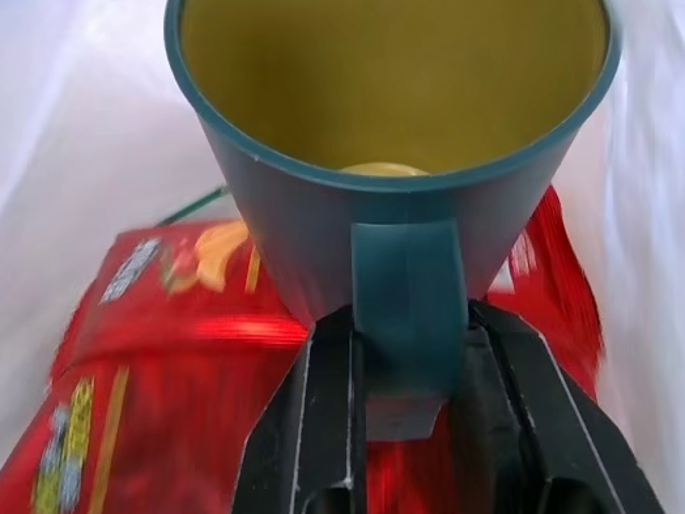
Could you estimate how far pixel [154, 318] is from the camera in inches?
6.1
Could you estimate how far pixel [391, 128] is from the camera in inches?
5.6
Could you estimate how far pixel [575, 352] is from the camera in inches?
5.5
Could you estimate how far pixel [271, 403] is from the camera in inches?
2.6
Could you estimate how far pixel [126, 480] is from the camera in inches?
5.1
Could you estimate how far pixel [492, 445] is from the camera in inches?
2.4
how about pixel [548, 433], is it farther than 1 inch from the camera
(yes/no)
Yes.
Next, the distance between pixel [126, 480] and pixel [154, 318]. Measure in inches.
1.8
